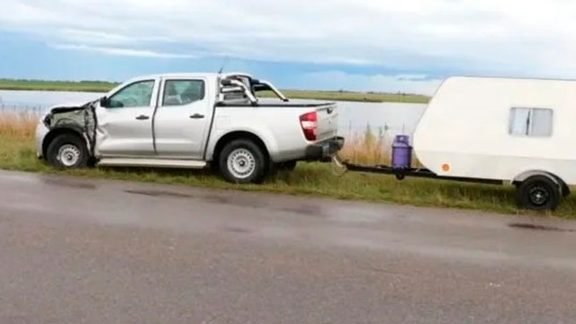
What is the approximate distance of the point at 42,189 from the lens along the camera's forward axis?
11.0 meters

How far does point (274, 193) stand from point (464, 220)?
10.9 feet

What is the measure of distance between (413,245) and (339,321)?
2.81 metres

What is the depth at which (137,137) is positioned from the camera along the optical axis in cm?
1281

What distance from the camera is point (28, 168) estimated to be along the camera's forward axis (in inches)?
533

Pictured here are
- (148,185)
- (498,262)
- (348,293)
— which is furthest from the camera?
(148,185)

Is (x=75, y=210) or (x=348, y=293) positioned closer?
(x=348, y=293)

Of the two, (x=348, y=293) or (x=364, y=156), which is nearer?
(x=348, y=293)

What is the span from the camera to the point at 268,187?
11.8m

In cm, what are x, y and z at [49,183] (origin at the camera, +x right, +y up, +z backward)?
(-391, -35, -1177)

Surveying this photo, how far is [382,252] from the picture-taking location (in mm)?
7145

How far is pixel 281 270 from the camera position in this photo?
629 centimetres

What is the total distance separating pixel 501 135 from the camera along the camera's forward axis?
10.4 meters

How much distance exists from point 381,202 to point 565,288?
4.90m

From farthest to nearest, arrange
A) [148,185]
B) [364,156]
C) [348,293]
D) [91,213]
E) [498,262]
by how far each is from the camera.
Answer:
[364,156]
[148,185]
[91,213]
[498,262]
[348,293]

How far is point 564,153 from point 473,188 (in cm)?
214

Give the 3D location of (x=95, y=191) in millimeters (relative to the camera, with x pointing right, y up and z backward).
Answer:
(-2942, -448, -10985)

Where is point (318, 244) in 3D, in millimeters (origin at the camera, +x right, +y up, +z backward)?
(317, -865, -7468)

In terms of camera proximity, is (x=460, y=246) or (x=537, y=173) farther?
(x=537, y=173)

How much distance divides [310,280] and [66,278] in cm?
201

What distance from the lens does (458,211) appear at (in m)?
10.2

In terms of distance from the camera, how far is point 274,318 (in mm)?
4982

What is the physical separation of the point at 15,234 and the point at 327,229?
3411 millimetres
